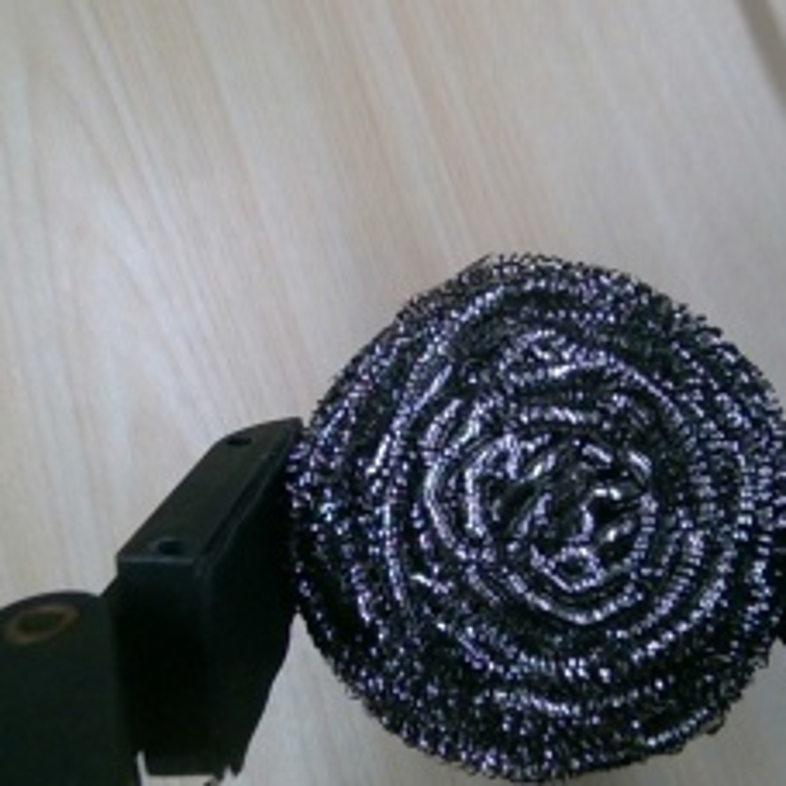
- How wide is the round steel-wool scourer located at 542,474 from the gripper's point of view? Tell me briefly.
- About 48 millimetres, judging by the image.
